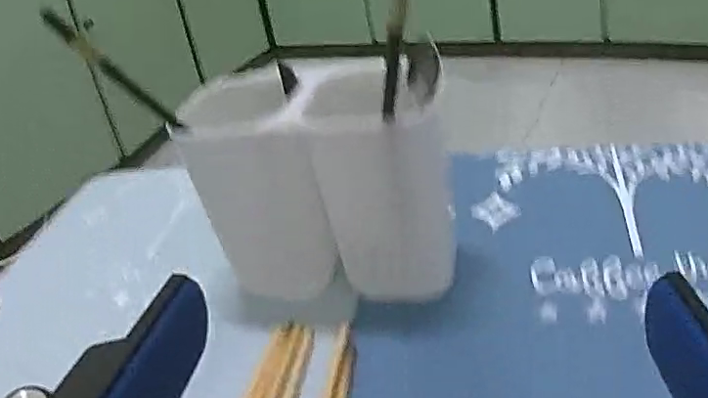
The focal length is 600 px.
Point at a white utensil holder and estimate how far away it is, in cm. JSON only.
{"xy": [243, 143], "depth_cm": 29.8}
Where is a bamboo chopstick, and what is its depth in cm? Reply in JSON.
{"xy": [340, 355], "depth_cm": 30.4}
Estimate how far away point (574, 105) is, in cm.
163.8
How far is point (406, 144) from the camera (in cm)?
28.9
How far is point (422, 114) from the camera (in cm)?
28.8
